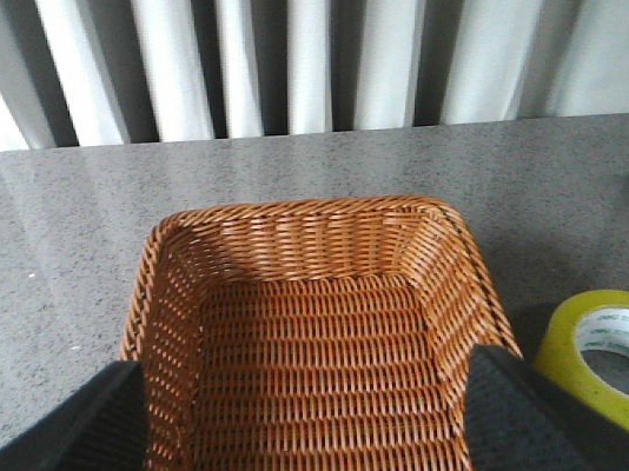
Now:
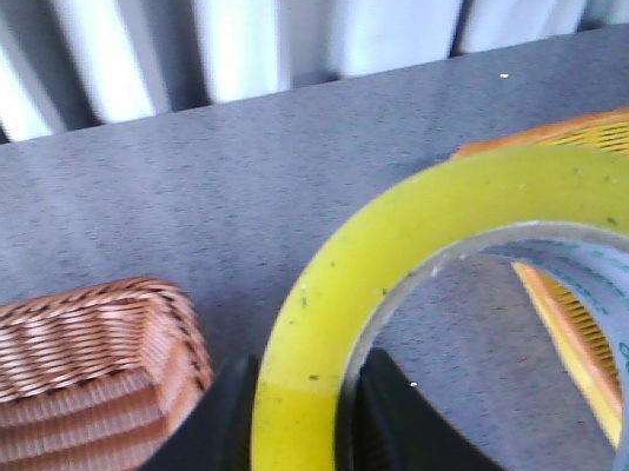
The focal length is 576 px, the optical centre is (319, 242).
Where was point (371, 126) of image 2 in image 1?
[589, 148]
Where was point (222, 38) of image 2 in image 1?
[470, 66]
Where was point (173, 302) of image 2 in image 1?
[446, 212]
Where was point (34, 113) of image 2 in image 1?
[317, 112]
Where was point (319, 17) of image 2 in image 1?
[548, 60]
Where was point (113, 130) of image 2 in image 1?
[369, 133]
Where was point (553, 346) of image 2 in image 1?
out of view
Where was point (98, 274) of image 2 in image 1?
hidden
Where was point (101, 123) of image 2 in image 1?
[358, 130]
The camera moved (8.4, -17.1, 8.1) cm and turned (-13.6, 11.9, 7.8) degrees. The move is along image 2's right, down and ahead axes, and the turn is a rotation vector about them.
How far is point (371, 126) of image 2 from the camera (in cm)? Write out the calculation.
Same point in image 1: (589, 148)
Lens distortion: small
Corrected for the turn = (589, 148) rotated by (13.6, -11.9, -7.8) degrees = (444, -18)
Disparity in y = -18 - 126 = -144 px
Pixels from centre = -18 - 242 = -260 px
Depth = (focal length · move down - pixels from centre · move ahead) / disparity = (576 · (-17.1) - (-260) · 8.1) / (-144) = (-9849.6 - (-2106)) / (-144) = -7743.6 / (-144) = 53.8 cm
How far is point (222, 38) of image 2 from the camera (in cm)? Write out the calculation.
Same point in image 1: (470, 66)
Lens distortion: small
Corrected for the turn = (470, 66) rotated by (13.6, -11.9, -7.8) degrees = (320, -103)
Disparity in y = -103 - 38 = -141 px
Pixels from centre = -103 - 242 = -345 px
Depth = (focal length · move down - pixels from centre · move ahead) / disparity = (576 · (-17.1) - (-345) · 8.1) / (-141) = (-9849.6 - (-2794.5)) / (-141) = -7055.1 / (-141) = 50.0 cm
